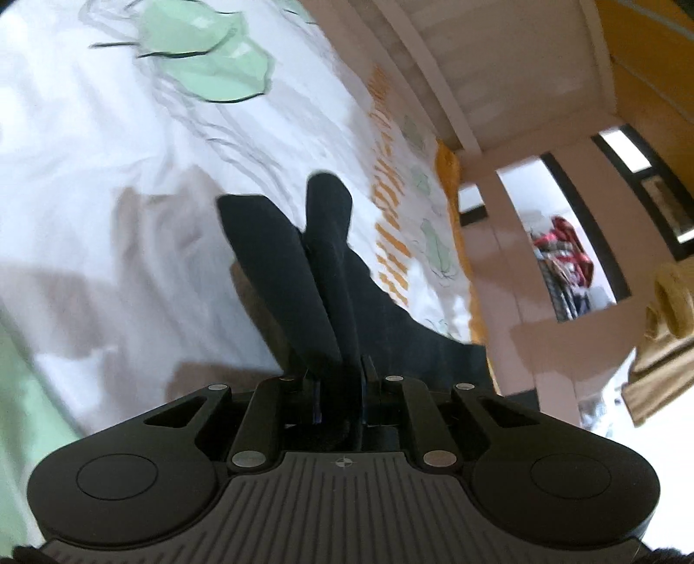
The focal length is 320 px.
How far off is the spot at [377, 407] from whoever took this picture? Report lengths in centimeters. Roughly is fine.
It's 10 centimeters away.
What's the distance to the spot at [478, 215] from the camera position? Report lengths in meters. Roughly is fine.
Close to 1.13 meters.
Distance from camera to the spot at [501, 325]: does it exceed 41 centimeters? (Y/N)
Y
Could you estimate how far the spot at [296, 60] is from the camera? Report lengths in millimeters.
It's about 449 millimeters away.
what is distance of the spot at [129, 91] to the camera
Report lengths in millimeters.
168 millimeters or so.
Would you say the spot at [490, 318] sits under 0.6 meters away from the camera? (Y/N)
N
